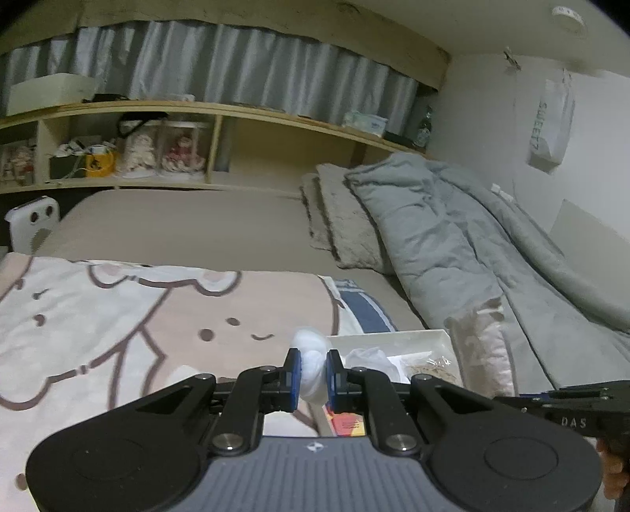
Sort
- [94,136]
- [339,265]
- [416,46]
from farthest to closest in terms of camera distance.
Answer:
[416,46], [94,136], [339,265]

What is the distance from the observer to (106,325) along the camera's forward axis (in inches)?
14.00

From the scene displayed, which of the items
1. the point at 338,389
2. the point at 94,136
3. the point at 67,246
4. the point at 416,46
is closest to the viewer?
the point at 338,389

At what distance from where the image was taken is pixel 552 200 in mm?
756

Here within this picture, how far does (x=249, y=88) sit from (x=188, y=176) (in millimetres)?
498

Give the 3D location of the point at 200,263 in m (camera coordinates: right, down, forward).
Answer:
(-0.240, -0.051, 0.589)

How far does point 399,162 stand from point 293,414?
2.364 ft

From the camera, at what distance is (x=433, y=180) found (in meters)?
0.829

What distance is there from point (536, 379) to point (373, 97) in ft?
4.336

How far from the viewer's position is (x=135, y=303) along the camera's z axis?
411 mm

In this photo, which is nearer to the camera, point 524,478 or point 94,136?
point 524,478

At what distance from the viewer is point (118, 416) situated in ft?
0.198

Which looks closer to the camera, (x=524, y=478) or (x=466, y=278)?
(x=524, y=478)

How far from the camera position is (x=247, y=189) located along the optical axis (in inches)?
39.31

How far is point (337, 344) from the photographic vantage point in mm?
415

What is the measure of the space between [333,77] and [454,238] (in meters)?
0.973

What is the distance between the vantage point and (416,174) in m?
0.761

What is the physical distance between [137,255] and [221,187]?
51.7cm

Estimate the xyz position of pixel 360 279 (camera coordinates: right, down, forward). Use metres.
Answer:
(0.118, -0.019, 0.738)

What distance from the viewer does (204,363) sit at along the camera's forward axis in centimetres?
36.8

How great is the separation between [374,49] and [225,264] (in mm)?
1233

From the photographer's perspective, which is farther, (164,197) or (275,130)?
(275,130)

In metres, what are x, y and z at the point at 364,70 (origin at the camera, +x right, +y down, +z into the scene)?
(0.233, -1.010, 1.078)
